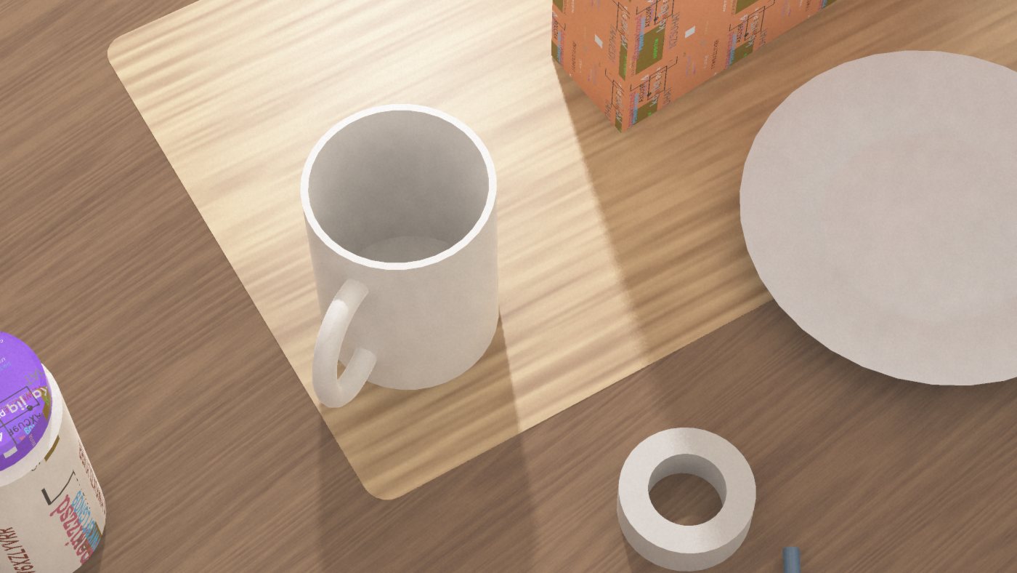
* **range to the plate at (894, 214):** 94.0 cm.
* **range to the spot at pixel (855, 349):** 89.3 cm.
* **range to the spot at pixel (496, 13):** 100.1 cm.
